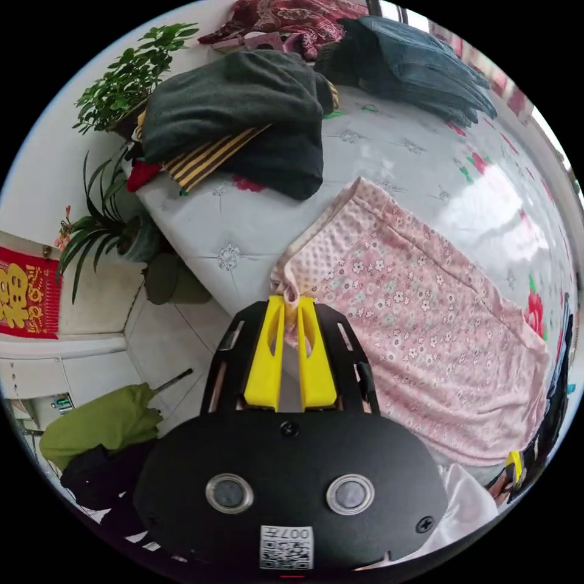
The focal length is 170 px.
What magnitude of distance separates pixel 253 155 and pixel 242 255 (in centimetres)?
14.6

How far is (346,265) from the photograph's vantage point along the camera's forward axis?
0.18 meters

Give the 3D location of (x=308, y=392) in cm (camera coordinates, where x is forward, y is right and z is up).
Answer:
(6.4, 0.6, -3.9)

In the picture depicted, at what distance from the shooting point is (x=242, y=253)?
197 mm

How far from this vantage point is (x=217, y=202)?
0.21 m

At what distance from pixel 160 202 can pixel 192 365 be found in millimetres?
1227

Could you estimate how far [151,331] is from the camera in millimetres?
1176

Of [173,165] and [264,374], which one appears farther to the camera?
[173,165]

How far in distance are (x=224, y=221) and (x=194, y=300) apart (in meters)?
0.91

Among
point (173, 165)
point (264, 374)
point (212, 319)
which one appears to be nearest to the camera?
point (264, 374)

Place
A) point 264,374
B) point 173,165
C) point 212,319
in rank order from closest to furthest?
point 264,374
point 173,165
point 212,319

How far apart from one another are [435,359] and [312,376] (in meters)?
0.18

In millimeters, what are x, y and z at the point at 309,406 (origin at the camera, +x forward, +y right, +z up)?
(61, 6, -44)

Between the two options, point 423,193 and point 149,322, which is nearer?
point 423,193

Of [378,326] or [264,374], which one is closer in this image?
[264,374]

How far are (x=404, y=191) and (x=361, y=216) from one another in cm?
10.4

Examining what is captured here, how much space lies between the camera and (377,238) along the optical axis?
17.5 centimetres

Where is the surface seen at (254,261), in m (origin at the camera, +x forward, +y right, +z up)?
(0.195, -0.047, 0.043)

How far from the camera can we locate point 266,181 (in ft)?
0.65

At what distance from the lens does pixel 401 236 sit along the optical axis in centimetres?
17.0

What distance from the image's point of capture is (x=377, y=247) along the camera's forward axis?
0.17 metres

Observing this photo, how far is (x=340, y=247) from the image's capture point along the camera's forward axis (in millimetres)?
176

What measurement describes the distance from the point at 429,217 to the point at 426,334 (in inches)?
6.31
